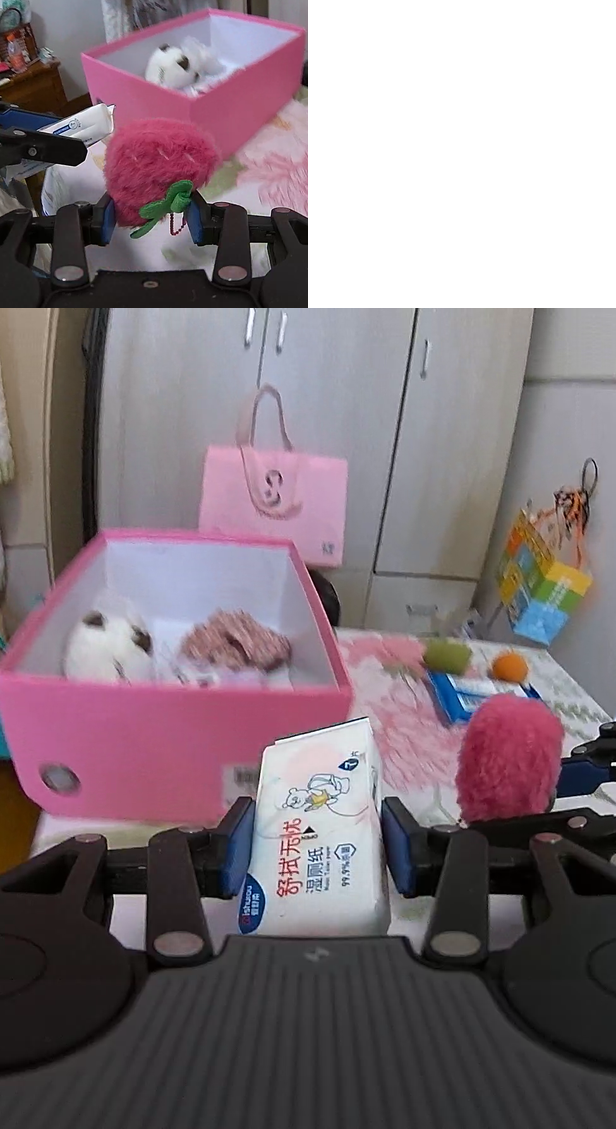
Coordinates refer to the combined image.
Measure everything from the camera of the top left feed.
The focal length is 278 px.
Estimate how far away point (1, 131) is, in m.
0.129
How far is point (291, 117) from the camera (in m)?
0.366
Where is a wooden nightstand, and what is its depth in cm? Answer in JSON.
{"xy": [27, 87], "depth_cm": 112.3}
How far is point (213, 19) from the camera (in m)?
0.491
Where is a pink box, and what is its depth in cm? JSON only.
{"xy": [220, 113], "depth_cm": 26.4}
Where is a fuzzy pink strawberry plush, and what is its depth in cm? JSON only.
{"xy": [160, 169], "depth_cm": 11.6}
